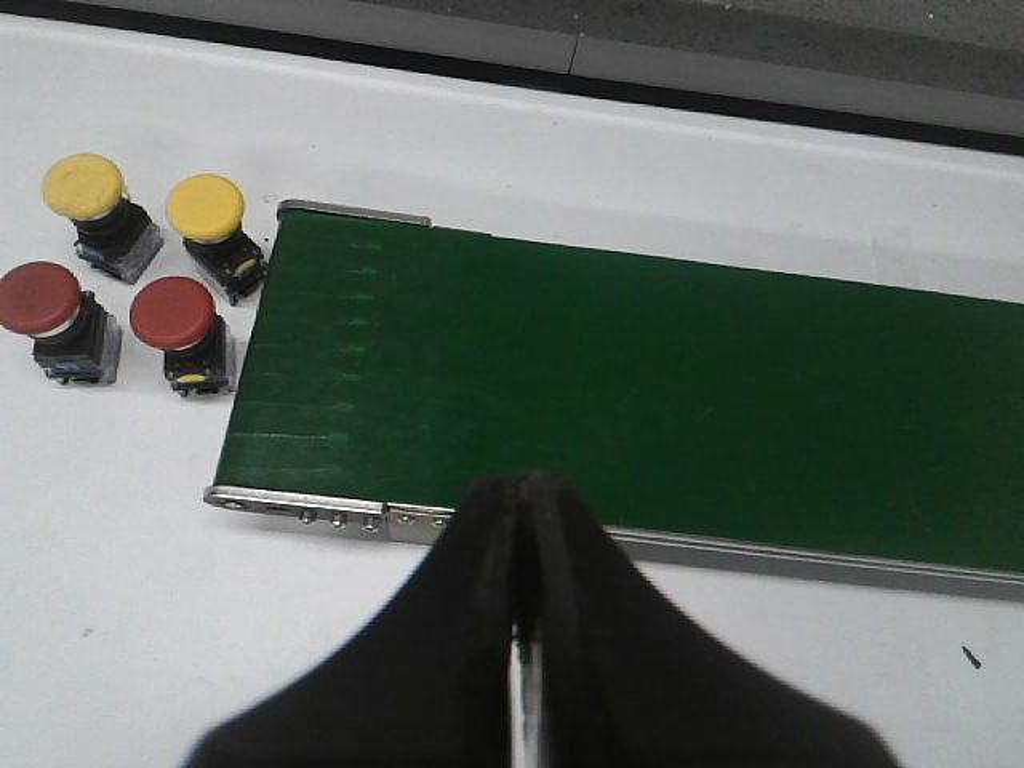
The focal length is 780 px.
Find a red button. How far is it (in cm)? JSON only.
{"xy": [172, 311], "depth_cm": 37.2}
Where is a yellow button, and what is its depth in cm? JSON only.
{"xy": [204, 204], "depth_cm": 39.7}
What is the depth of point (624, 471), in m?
0.37
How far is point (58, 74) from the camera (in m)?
0.51
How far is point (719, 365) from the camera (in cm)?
40.0
